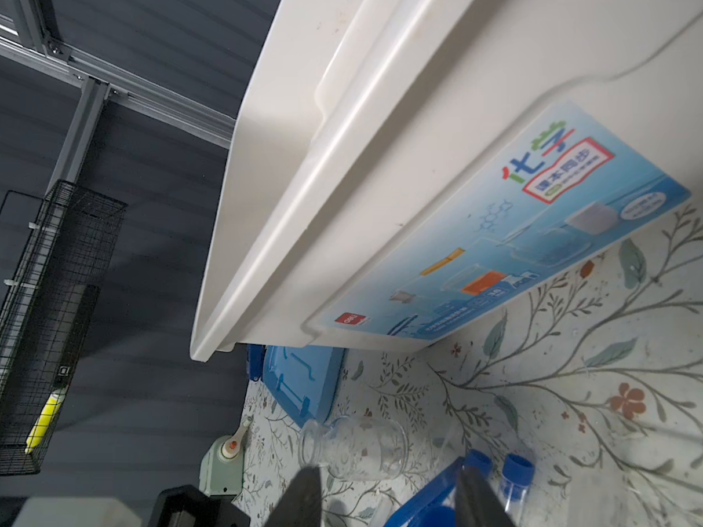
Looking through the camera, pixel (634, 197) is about 0.15 m away.
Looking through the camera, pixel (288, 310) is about 0.22 m away.
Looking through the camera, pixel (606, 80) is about 0.11 m away.
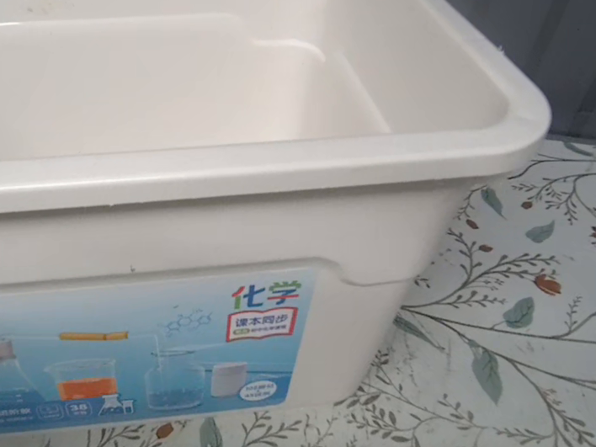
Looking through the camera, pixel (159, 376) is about 0.25 m away.
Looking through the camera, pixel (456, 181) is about 0.21 m away.
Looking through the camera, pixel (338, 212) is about 0.20 m away.
